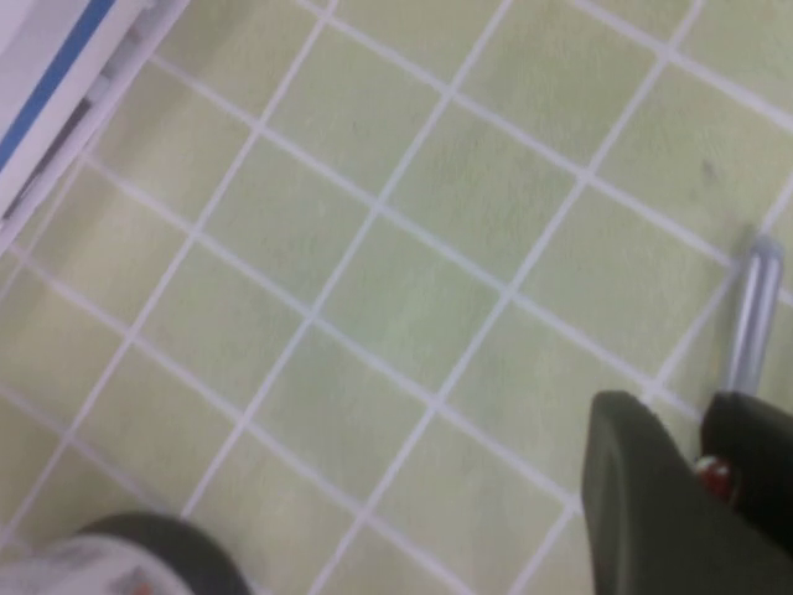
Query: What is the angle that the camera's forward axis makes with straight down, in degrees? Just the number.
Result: 12
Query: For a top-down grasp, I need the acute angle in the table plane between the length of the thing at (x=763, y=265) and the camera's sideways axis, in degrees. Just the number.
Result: 79
